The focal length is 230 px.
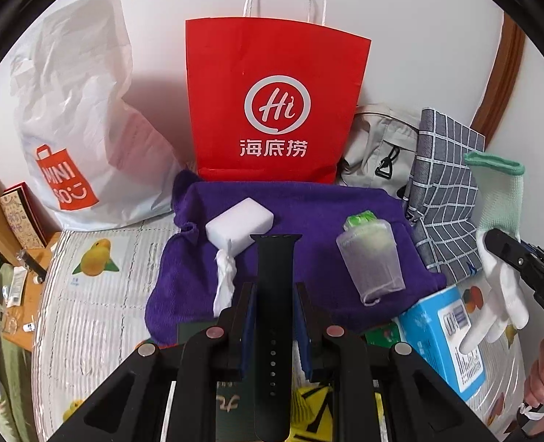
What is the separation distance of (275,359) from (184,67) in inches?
15.90

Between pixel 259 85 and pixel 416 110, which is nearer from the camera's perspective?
pixel 259 85

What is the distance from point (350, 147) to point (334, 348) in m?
0.36

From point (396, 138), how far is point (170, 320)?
16.22 inches

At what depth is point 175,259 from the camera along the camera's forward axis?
235 millimetres

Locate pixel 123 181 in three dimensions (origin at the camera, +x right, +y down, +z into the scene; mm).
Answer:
(-177, -49, 225)

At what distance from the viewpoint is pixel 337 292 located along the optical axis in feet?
0.88

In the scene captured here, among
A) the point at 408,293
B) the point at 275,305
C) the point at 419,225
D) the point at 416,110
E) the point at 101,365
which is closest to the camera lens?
the point at 275,305

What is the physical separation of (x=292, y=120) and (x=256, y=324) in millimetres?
257

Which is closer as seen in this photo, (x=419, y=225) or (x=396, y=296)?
(x=396, y=296)

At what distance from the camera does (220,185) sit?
0.33m

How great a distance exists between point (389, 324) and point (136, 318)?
31.9cm

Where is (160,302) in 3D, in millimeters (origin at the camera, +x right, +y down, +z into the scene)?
(-117, 84, 202)

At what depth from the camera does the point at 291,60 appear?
218 mm

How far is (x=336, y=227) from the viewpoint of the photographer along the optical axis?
0.34m

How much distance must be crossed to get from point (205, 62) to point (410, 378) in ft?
1.01

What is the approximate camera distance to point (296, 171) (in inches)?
13.57

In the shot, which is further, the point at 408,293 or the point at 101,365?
the point at 408,293

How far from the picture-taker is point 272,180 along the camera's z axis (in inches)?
13.89

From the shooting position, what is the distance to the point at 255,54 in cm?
20.8

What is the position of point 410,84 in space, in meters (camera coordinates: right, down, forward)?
(0.296, -0.299, 0.351)

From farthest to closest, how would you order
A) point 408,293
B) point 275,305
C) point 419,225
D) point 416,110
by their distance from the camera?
point 416,110
point 419,225
point 408,293
point 275,305

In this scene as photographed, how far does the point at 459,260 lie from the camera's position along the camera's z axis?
0.30m
